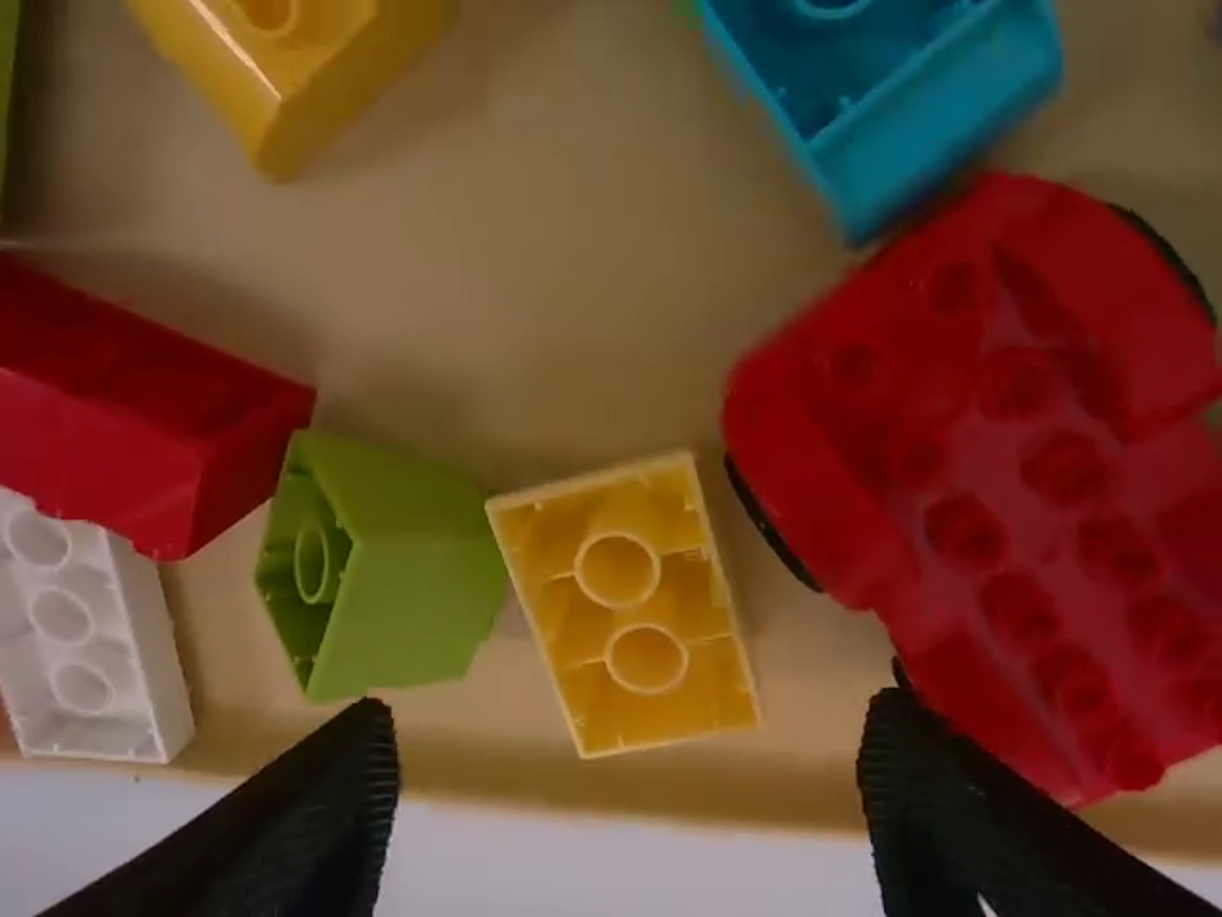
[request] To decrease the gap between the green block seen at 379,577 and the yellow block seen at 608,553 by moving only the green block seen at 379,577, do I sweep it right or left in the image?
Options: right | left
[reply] right
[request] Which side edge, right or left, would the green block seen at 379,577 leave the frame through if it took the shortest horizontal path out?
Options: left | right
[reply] left
